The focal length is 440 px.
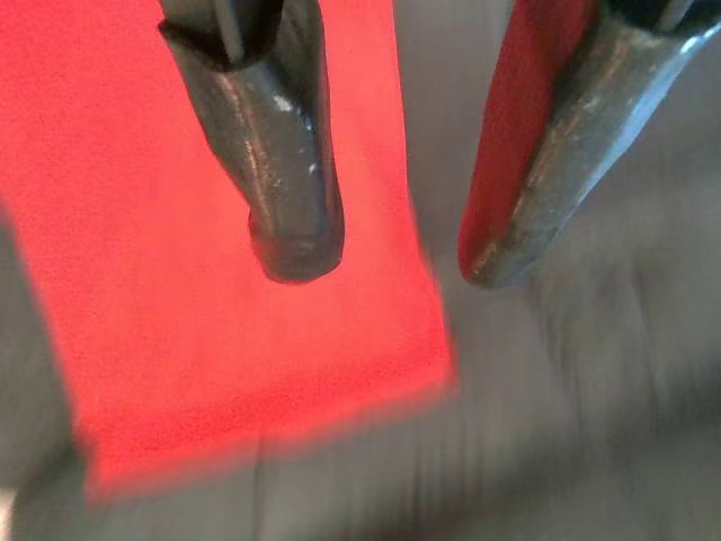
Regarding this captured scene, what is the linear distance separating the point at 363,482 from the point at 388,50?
1.461ft

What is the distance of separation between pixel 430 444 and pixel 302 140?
20.17 inches

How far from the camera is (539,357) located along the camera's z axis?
579mm

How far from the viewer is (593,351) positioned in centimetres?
58.5

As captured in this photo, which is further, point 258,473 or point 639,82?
point 258,473

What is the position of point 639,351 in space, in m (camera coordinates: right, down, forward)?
(0.363, 0.097, 0.579)

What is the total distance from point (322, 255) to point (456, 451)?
49.8 centimetres

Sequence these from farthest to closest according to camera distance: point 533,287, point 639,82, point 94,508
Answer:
point 533,287 > point 94,508 > point 639,82

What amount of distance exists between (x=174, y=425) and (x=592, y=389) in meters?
0.512

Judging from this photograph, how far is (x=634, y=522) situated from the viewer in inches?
19.25

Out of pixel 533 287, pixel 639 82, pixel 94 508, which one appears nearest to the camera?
pixel 639 82

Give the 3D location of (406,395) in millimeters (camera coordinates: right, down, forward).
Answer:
(51, 140, 527)

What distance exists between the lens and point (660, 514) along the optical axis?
0.493 meters

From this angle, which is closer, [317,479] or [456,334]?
[317,479]

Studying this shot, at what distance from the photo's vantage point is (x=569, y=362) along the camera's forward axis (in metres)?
0.584

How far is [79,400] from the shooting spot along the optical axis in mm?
471

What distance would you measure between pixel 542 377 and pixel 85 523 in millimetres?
546

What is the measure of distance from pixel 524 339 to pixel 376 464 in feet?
0.821

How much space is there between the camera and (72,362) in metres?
0.448

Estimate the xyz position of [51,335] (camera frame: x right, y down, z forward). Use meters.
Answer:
(-0.299, 0.056, 0.421)

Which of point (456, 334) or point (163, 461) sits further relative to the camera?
point (456, 334)

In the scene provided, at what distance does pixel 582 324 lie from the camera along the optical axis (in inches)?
23.50

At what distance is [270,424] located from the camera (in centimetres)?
49.9
